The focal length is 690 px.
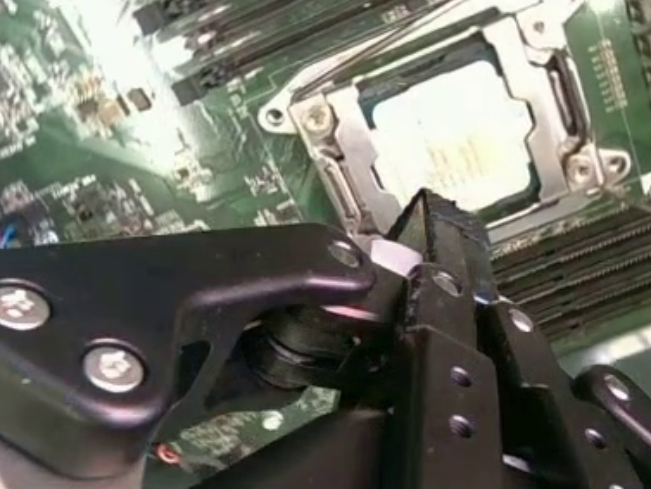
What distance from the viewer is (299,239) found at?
0.114 metres

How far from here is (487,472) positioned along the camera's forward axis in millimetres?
77

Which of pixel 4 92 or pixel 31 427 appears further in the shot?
pixel 4 92

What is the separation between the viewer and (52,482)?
71mm

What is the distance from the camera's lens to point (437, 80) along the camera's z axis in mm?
201

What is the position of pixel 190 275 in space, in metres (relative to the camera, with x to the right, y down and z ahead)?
(-0.018, 0.004, 0.094)

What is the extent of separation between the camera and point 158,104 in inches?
8.54

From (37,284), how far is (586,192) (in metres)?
0.182

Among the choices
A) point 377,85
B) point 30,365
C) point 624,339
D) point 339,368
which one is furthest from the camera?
point 624,339

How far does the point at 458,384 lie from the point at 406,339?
0.014 metres

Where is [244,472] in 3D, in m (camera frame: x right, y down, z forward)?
(-0.009, 0.025, 0.074)

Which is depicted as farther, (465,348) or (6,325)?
(465,348)

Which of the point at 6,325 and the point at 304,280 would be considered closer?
the point at 6,325

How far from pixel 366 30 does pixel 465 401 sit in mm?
141

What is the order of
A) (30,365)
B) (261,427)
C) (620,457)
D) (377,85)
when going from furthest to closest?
1. (261,427)
2. (377,85)
3. (620,457)
4. (30,365)

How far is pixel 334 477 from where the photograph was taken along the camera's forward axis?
7.7 centimetres

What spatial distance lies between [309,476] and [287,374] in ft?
0.120

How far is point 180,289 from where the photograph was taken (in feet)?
0.296

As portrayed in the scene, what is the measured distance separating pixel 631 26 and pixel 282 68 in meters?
0.105

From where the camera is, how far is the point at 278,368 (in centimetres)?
11.1

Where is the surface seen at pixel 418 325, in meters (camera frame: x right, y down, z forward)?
(0.015, 0.013, 0.109)

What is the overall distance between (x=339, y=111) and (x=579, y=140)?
0.076 m

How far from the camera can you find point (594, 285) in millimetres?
231
